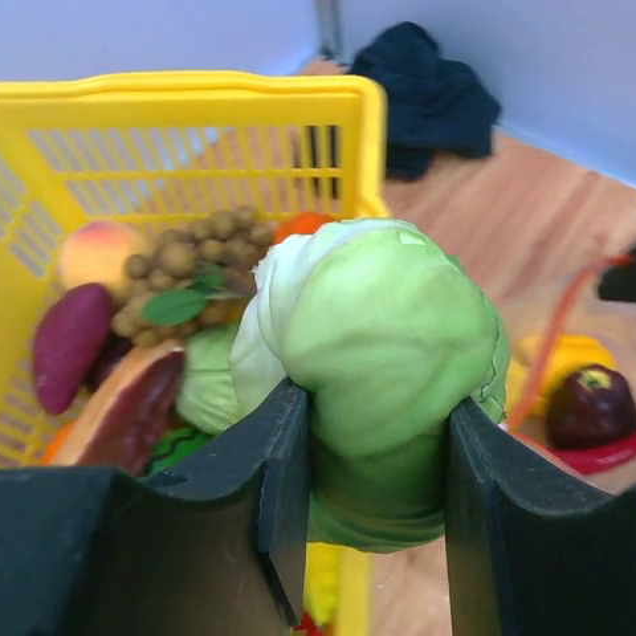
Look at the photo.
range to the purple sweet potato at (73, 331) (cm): 40.8
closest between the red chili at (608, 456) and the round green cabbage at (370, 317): round green cabbage
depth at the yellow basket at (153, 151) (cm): 41.5
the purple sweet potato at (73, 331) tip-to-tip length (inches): 4.0
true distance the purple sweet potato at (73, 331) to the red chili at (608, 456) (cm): 41.9
